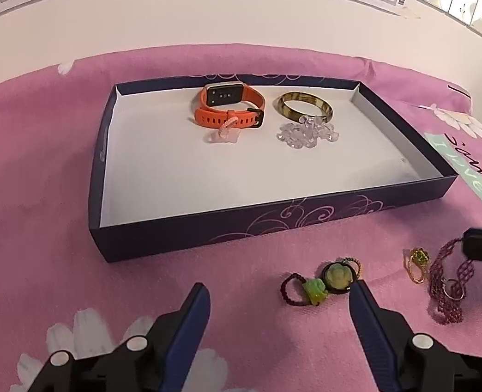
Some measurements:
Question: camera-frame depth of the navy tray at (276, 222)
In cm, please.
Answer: 17.4 centimetres or so.

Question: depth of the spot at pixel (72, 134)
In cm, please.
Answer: 24.8 centimetres or so.

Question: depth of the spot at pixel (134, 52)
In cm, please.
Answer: 30.2 centimetres or so.

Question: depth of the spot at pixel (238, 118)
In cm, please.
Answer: 25.0 centimetres or so.

